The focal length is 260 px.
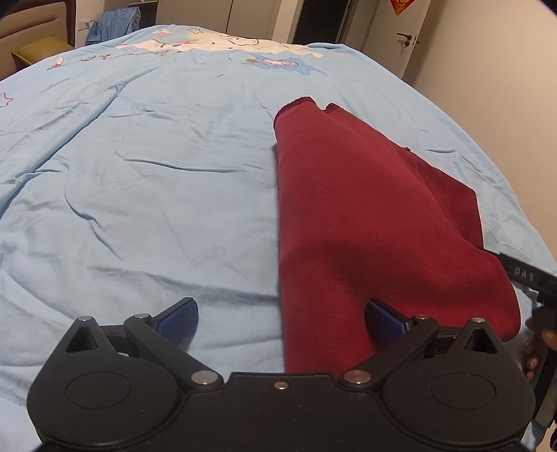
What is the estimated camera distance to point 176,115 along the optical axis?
315mm

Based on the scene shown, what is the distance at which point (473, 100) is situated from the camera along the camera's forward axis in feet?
4.363

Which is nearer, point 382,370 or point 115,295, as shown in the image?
point 382,370

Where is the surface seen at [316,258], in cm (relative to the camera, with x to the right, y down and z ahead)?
(1.9, 1.1, 14.8)

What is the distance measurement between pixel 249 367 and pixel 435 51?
2.763 meters

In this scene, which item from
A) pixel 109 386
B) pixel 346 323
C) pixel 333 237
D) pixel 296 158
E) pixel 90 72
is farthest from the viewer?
pixel 90 72

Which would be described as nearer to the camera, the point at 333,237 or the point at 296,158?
the point at 333,237

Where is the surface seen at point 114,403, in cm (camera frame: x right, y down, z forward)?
(-4.0, 3.8, 4.2)

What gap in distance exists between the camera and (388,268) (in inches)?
5.90

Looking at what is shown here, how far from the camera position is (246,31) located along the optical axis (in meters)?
2.057

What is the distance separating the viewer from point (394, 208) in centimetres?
18.1

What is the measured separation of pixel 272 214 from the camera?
22.1 cm

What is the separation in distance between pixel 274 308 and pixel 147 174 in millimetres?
173

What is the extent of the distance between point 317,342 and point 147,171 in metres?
0.213

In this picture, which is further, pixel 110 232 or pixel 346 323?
pixel 110 232

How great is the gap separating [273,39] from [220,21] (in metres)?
0.611

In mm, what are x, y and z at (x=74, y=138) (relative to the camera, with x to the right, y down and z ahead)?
(-269, -130, 234)

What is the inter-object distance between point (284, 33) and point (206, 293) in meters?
2.949

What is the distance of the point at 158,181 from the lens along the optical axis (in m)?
0.216

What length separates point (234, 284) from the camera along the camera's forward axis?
16.6cm

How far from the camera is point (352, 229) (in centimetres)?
15.6

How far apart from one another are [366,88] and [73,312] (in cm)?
80.6

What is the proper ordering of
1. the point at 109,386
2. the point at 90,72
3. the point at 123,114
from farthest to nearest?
the point at 90,72
the point at 123,114
the point at 109,386
